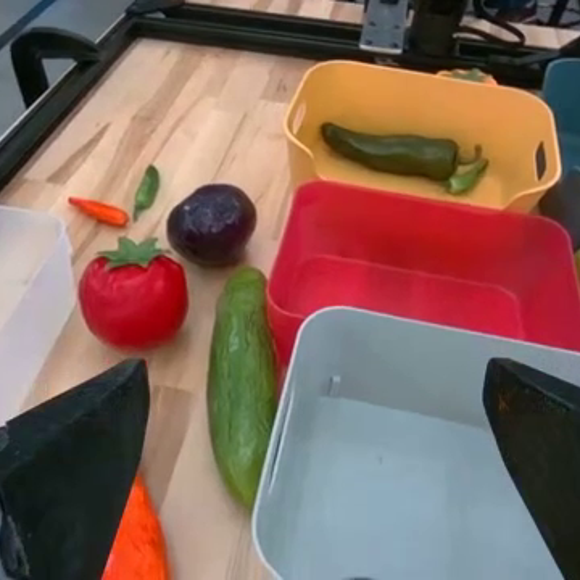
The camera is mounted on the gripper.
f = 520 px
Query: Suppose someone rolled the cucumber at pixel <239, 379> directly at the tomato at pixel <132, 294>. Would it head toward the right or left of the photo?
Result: left
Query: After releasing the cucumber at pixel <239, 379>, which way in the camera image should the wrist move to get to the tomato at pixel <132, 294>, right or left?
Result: left
